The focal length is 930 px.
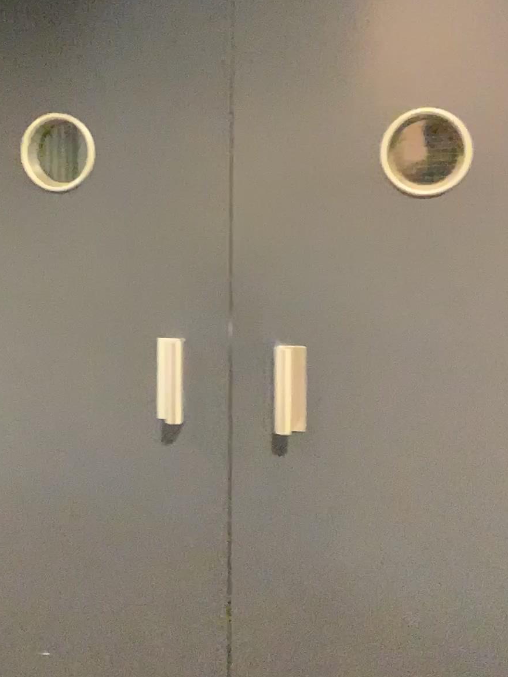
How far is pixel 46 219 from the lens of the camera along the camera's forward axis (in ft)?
7.41

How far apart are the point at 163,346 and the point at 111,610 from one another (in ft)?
2.31

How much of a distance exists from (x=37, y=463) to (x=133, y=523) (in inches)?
11.4

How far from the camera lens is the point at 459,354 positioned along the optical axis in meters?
2.10

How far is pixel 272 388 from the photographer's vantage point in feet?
7.20

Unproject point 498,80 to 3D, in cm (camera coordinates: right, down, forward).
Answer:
(52, -55, 198)

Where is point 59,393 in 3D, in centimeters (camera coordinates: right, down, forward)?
(-49, 14, 233)

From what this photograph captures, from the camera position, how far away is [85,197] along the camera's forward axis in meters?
2.23

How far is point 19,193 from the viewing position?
2.26 meters

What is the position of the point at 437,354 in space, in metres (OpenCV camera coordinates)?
(0.41, 0.03, 2.11)

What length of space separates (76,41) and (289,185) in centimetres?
63

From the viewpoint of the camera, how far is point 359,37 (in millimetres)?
2022

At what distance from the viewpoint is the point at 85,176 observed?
2.21 metres

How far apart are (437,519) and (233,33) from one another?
3.94 ft

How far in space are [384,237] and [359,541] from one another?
27.9 inches

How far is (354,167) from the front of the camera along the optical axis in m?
2.08

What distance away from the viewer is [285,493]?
2238 mm
